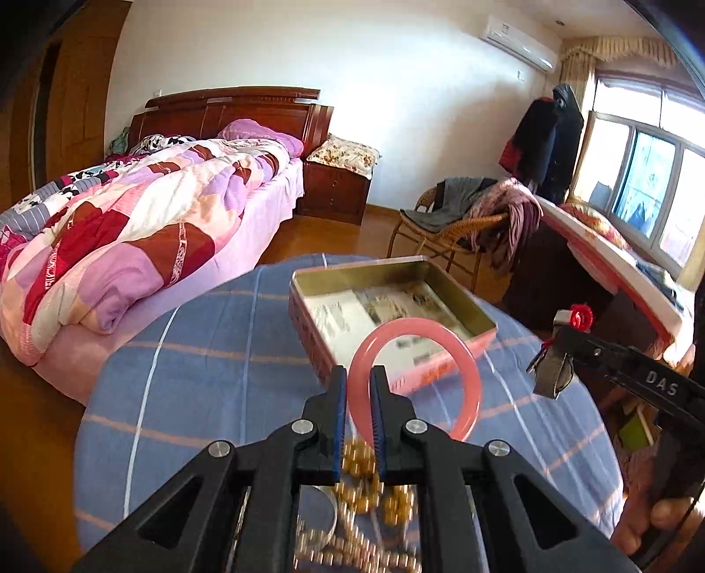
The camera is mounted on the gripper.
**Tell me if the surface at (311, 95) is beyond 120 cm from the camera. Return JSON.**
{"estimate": true}

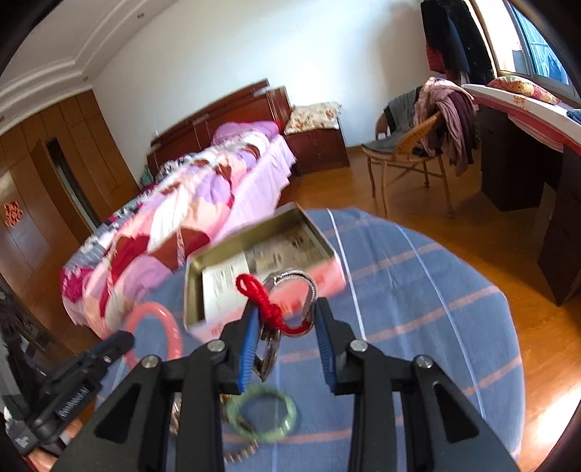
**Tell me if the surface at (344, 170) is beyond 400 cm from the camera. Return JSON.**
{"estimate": false}

